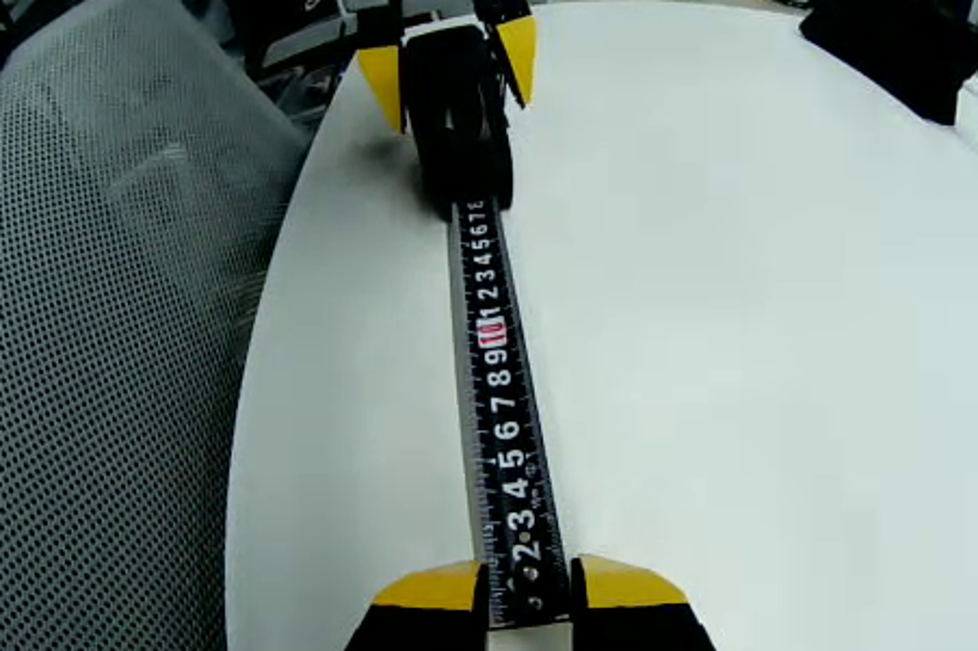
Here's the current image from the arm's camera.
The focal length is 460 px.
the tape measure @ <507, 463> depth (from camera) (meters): 0.14
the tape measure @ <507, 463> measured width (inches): 1
